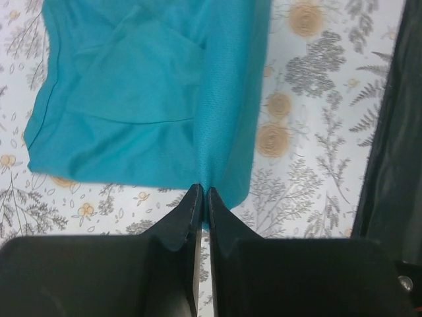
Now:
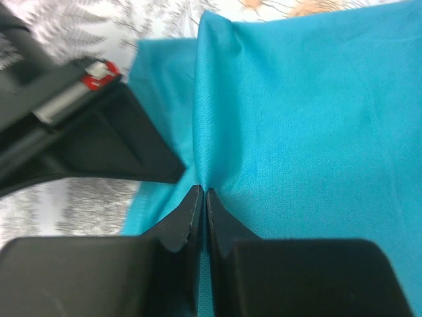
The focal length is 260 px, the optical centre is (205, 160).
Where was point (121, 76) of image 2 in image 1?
moved
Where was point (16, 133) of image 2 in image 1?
out of view
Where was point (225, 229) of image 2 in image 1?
on the gripper
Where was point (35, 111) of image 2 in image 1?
out of view
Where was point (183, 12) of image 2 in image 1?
out of view
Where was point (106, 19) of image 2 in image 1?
out of view
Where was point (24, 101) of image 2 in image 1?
out of view
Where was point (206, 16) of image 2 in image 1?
out of view
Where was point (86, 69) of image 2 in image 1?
out of view
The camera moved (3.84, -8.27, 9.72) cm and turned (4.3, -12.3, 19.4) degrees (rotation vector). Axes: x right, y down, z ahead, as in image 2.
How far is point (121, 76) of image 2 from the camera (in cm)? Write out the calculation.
Same point in image 1: it moved, so can't triangulate
Depth by eye ≈ 15.1 cm
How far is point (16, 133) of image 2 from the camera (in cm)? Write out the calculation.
Same point in image 1: out of view, so can't triangulate
Depth by eye ≈ 13.5 cm
